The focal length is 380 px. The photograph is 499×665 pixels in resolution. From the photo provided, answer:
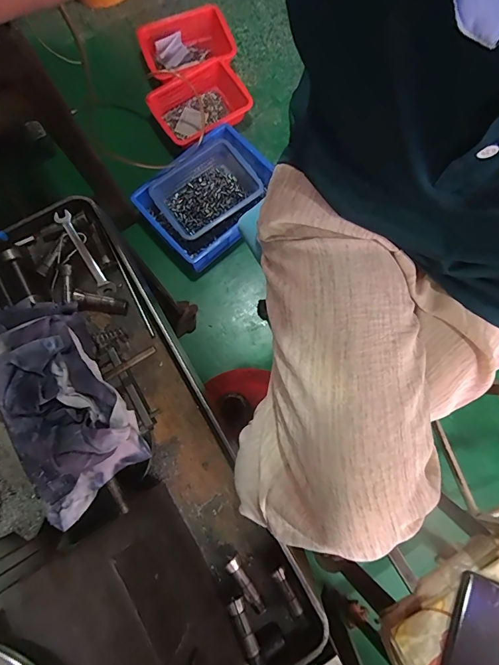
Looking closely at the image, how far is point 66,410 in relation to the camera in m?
0.30

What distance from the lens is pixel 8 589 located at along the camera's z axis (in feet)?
0.85

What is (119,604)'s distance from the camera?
1.062ft

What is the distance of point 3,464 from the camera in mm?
360

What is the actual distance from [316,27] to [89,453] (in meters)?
0.34

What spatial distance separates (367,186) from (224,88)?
1.22m

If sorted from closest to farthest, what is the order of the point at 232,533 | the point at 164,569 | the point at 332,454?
the point at 332,454
the point at 164,569
the point at 232,533

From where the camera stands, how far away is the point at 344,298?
34.2 centimetres

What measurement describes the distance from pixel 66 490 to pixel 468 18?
375 mm

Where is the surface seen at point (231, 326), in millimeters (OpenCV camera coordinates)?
(-58, -22, 1231)

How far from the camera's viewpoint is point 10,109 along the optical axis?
75.1cm

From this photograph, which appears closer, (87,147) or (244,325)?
(87,147)

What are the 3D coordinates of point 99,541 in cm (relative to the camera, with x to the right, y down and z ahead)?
(-13.1, 18.4, 34.1)

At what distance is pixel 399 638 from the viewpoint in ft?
1.60

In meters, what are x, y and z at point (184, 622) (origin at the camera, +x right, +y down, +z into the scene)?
(-0.064, 0.286, 0.385)

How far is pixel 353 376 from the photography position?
31.6 cm

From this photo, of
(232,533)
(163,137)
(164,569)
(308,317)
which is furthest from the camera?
(163,137)

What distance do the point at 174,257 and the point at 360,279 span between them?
1015 mm

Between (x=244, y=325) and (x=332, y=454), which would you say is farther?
(x=244, y=325)

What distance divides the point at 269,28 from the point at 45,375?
165.8cm

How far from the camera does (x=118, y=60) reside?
133.2cm

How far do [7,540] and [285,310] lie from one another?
0.29m

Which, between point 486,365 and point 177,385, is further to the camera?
point 177,385
